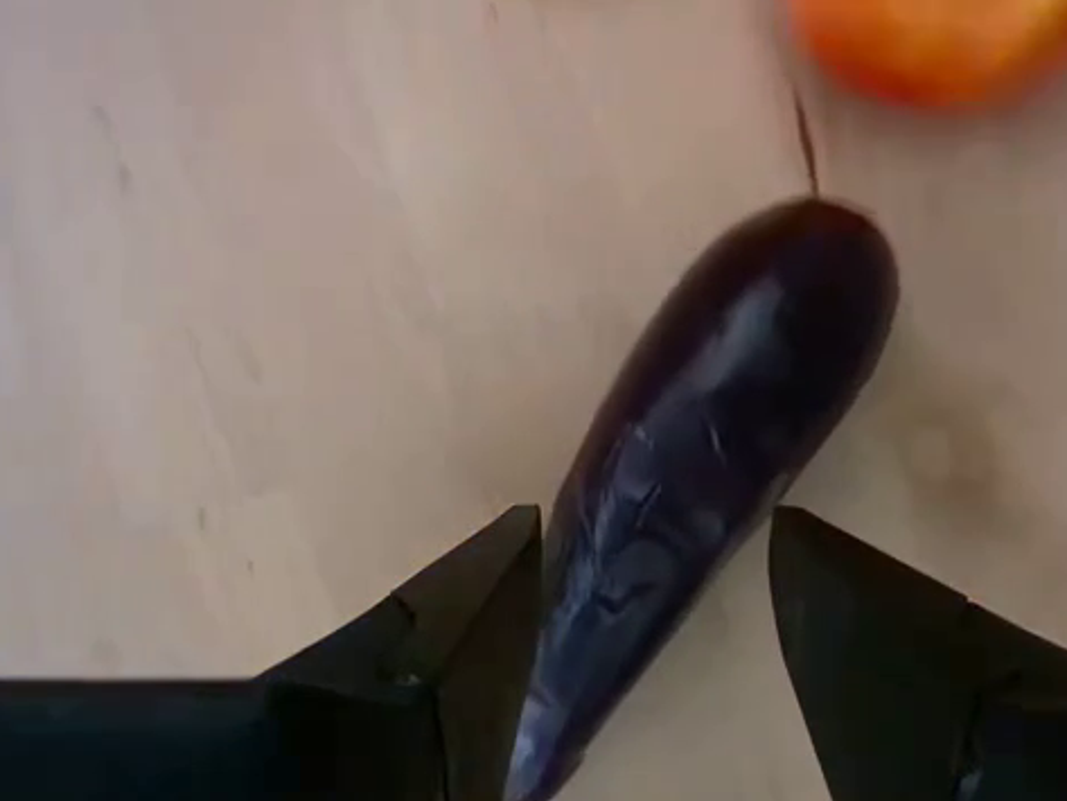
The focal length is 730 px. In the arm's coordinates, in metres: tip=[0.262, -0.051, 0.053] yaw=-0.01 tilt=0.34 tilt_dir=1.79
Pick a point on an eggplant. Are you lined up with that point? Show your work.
Eggplant: pixel (713, 459)
Spot straight below the gripper: (661, 512)
Error right in the image: about 0.010 m
Error up in the image: about 0.010 m
Image right, in the arm's axes = (cos(yaw), sin(yaw)) = (cos(-0.01), sin(-0.01)) = (1.000, -0.010)
Image up, in the arm's axes = (-sin(yaw), cos(yaw)) = (0.010, 1.000)
Move = error right * image right + error up * image up = 0.010 * (1.000, -0.010) + 0.010 * (0.010, 1.000) = (0.010, 0.010) m
Target = tip + move = (0.262, -0.051) + (0.010, 0.010) = (0.272, -0.041) m
Length of the move = sqrt(0.010^2 + 0.010^2) = 0.014 m
Lined up (within 0.02 m)? 0.014 < 0.02, so yes
